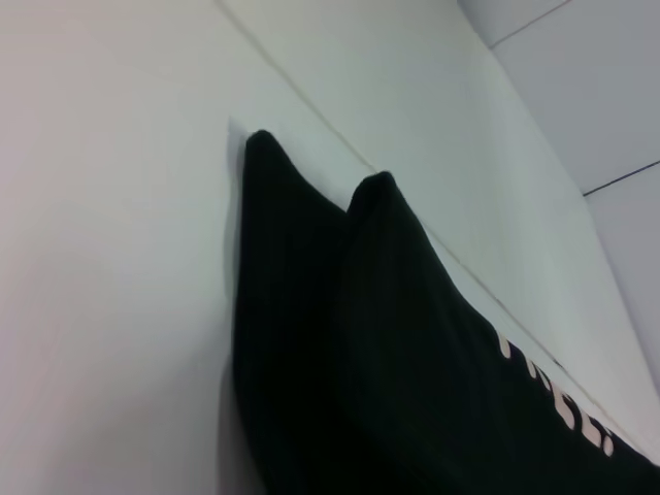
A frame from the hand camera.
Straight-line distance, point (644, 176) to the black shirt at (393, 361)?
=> 1010 mm
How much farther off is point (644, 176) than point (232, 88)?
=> 837 mm
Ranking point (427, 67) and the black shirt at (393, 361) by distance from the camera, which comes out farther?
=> point (427, 67)
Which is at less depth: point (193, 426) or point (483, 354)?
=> point (193, 426)
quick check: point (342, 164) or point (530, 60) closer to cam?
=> point (342, 164)
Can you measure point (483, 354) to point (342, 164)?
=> 137 mm
